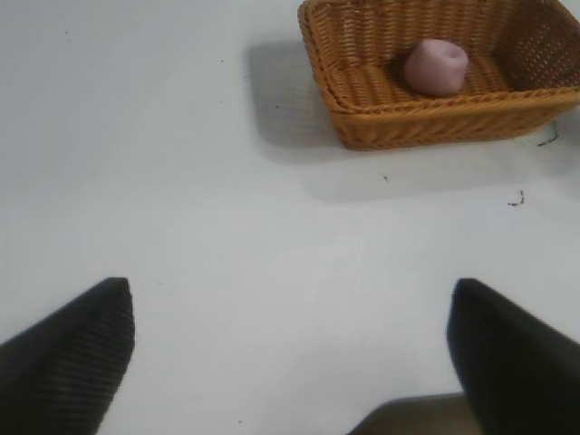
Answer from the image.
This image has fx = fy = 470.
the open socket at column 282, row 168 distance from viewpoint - Not in view.
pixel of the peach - column 435, row 66
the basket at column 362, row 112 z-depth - 0.365 m.
